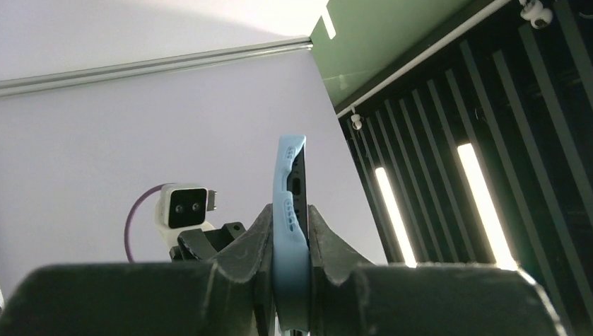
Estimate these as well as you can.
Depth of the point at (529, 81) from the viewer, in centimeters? ~152.6 centimeters.
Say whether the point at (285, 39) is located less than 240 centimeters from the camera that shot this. Yes.
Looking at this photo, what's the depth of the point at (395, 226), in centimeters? ~276.2 centimeters.
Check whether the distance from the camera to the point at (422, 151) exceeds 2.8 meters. No.
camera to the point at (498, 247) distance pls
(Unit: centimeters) ~185.3 centimeters.
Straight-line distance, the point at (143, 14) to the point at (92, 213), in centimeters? ~49.0 centimeters.
